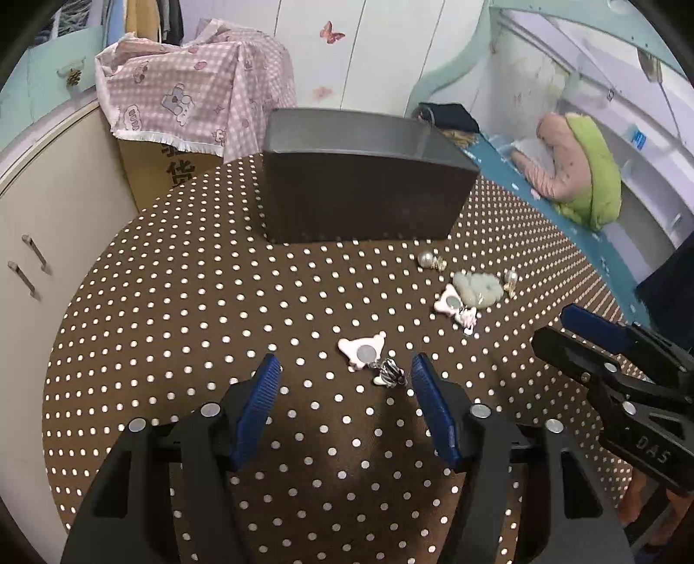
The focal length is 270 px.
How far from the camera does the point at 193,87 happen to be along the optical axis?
44.2cm

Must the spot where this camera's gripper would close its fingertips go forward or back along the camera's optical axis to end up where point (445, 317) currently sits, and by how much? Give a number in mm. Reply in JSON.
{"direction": "forward", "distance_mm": 31}

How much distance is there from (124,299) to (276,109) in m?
0.18

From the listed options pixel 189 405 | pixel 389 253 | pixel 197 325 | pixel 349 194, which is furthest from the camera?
pixel 389 253

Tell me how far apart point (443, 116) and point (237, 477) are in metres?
1.50

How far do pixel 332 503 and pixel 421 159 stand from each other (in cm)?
18.7

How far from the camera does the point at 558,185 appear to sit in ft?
3.18

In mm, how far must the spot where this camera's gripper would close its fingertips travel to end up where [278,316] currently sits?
45

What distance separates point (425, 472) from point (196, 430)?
0.10m

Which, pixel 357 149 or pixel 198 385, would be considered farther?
pixel 357 149

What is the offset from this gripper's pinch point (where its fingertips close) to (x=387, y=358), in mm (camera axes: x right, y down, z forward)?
(21, 1, 8)

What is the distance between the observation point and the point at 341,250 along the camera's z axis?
7.16 inches

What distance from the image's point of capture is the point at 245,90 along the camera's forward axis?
491mm

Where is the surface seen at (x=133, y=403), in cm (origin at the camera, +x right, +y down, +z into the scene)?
(-11.1, 5.8, 9.7)

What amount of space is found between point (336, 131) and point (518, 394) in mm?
205

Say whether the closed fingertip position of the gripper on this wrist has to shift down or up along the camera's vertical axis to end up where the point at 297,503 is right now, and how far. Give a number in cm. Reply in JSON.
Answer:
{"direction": "down", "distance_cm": 5.8}

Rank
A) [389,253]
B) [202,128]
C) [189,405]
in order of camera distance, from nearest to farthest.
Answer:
[189,405]
[389,253]
[202,128]

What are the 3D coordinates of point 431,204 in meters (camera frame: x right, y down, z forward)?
(0.058, -0.060, 0.174)

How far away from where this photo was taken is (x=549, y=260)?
0.23m

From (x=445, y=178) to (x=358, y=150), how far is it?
2.44 inches

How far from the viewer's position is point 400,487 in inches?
3.89

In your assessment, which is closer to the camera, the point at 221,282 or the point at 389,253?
the point at 221,282

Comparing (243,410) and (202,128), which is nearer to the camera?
(243,410)

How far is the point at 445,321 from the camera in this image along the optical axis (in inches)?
6.29

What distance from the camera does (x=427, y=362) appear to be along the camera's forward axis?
4.19 inches

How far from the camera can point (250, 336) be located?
134 millimetres

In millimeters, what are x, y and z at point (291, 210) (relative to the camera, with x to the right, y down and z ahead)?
(-35, -49, 157)
